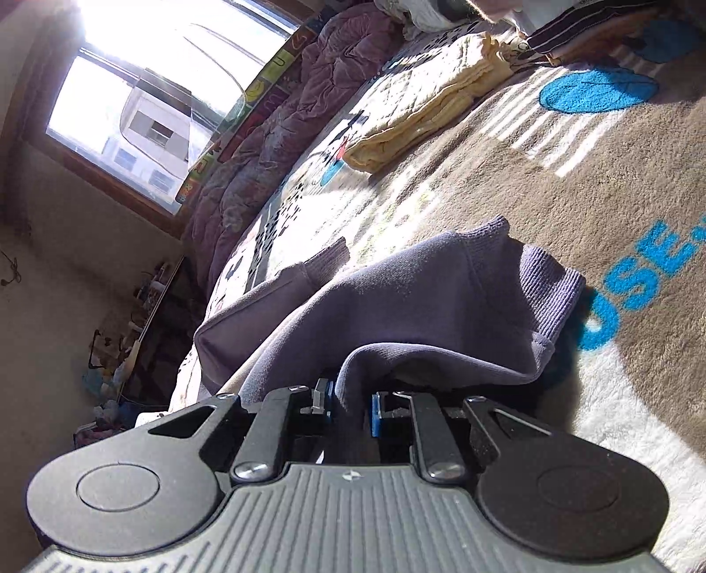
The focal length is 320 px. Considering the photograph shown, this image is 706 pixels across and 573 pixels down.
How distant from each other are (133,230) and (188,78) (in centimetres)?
99.5

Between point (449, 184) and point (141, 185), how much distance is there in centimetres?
198.5

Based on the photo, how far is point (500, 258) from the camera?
138 mm

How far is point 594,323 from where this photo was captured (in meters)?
0.123

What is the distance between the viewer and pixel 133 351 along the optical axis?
4.050 feet

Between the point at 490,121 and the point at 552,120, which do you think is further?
the point at 490,121

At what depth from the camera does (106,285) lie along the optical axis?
1.895 metres

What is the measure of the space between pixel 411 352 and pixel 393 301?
2.7 centimetres

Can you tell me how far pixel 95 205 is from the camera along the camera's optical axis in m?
1.585

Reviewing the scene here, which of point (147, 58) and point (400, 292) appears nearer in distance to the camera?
point (400, 292)

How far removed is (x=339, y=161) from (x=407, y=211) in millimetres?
414

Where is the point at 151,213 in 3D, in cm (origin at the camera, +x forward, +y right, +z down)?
(170.5, -120.0, -51.6)

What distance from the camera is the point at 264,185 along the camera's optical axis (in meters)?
1.322

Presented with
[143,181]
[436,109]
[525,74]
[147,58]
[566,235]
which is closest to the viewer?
[566,235]

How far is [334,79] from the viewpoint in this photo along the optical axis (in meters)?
1.163

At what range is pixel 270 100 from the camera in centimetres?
141.3

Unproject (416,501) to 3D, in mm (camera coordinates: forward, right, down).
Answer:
(48, 12, 35)

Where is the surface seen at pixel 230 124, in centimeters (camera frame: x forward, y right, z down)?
(144.5, -59.9, -89.1)

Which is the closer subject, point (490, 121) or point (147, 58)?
point (490, 121)

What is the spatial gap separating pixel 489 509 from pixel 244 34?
190.5 cm

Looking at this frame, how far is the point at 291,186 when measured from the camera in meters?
1.000

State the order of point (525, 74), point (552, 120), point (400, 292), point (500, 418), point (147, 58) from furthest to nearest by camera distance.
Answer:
point (147, 58) → point (525, 74) → point (552, 120) → point (400, 292) → point (500, 418)

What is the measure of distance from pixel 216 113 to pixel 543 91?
5.595 feet
